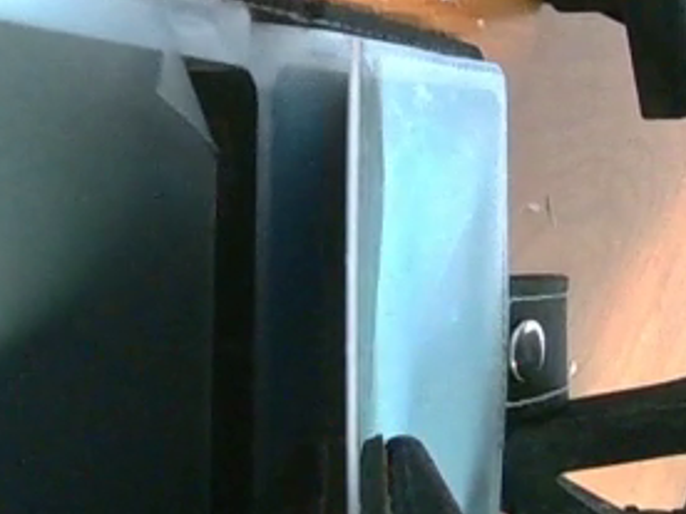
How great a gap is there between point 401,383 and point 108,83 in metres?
0.061

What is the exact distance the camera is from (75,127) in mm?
78

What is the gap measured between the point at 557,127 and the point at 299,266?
12.7 centimetres

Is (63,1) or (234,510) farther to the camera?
(234,510)

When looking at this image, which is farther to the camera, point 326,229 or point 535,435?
point 535,435

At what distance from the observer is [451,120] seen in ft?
0.444

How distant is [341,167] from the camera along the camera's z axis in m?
0.113

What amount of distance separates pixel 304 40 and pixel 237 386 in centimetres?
3.9

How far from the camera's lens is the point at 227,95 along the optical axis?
0.097 meters

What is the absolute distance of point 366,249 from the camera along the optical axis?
0.116 meters

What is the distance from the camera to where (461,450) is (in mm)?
141

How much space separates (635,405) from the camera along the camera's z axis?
0.558 ft

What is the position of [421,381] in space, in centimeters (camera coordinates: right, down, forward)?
(1.0, 1.6, 13.1)

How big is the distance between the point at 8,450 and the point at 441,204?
0.073 m

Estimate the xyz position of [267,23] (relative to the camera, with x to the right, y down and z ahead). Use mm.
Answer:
(-8, -26, 105)

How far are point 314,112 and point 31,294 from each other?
0.044 metres

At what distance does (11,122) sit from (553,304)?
0.113m

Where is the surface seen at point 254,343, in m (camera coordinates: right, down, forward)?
(-0.009, 0.009, 0.104)

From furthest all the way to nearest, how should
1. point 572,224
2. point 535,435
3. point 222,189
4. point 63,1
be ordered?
point 572,224, point 535,435, point 222,189, point 63,1

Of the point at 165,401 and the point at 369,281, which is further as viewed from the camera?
the point at 369,281

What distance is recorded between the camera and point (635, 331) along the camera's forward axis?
0.300 m

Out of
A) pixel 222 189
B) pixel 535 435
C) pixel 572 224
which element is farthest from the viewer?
pixel 572 224

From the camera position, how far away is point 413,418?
13.0 cm
